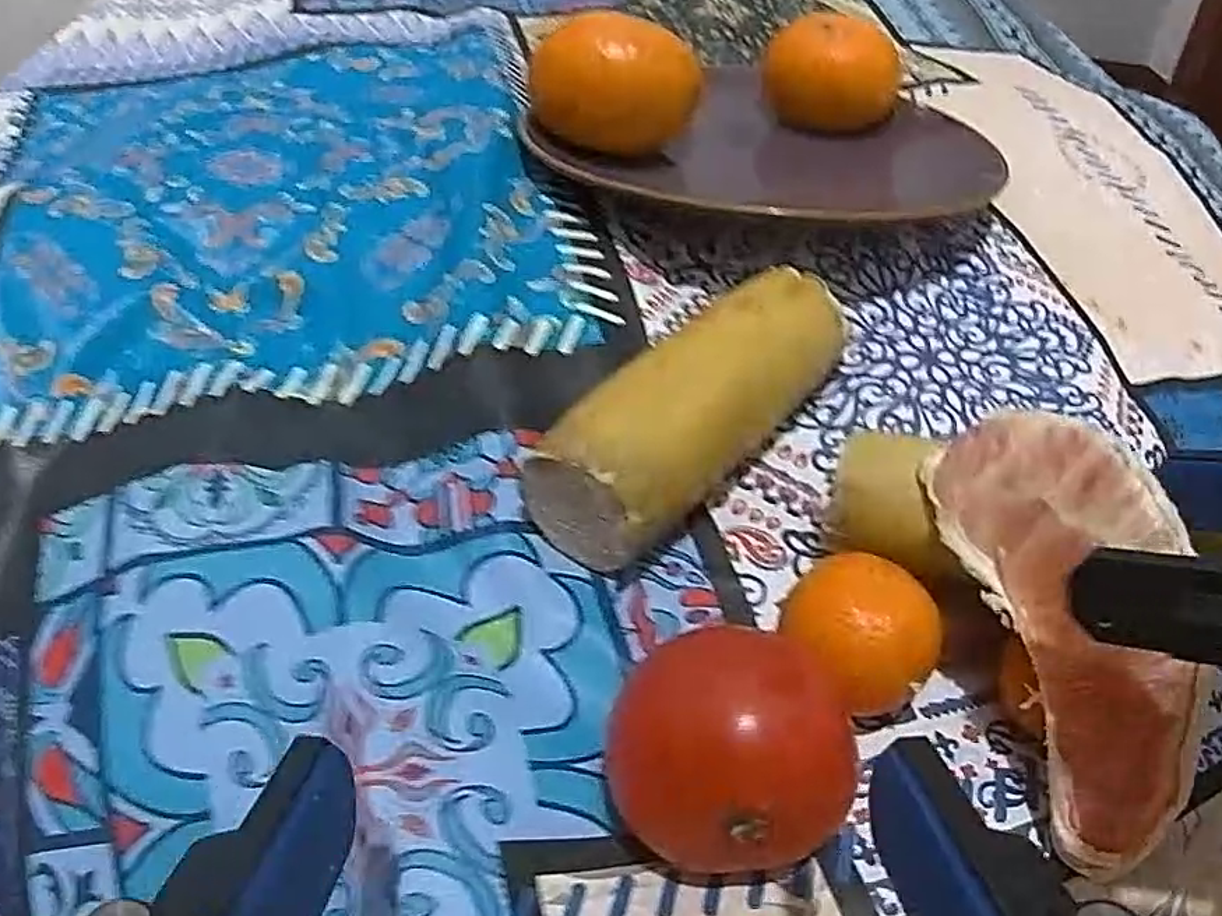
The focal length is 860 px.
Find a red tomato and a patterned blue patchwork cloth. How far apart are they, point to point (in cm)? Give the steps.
Red tomato: pixel (733, 763), depth ≈ 14.3 cm
Patterned blue patchwork cloth: pixel (127, 467), depth ≈ 21.5 cm
Difference in the image plane ≈ 16.8 cm
Depth difference = 21.5 - 14.3 = 7.2 cm
Straight-line distance = √(difference in the image plane² + depth difference²) = √(16.8² + 7.2²) = 18.3 cm
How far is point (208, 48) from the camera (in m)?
0.37
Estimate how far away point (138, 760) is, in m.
0.17
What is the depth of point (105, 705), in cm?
17.4
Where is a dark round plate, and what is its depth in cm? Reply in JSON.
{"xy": [919, 164], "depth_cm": 32.2}
